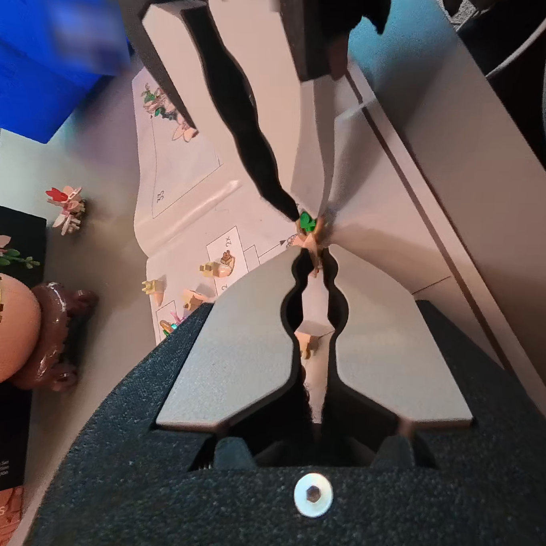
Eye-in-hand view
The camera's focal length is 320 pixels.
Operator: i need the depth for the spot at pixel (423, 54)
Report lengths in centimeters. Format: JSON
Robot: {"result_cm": 13.8}
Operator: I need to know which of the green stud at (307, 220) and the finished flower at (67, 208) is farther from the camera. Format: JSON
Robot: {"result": "finished flower"}
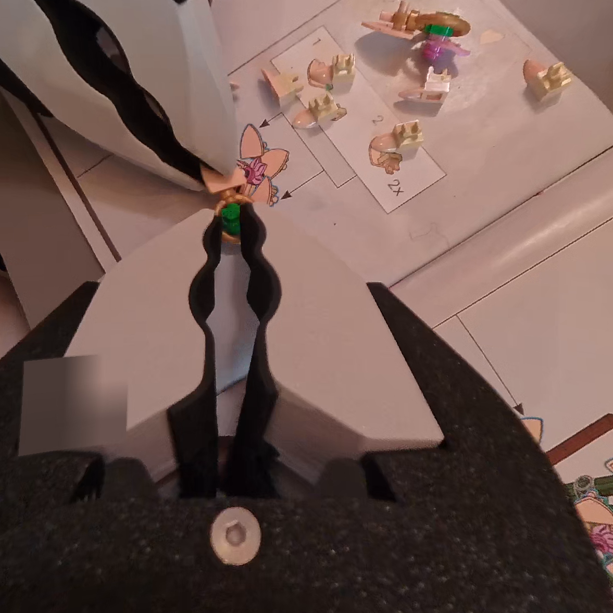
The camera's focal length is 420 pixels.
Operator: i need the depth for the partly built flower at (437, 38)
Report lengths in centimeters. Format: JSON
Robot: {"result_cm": 14.3}
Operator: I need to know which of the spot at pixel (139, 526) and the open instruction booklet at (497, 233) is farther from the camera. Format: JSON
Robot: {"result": "open instruction booklet at (497, 233)"}
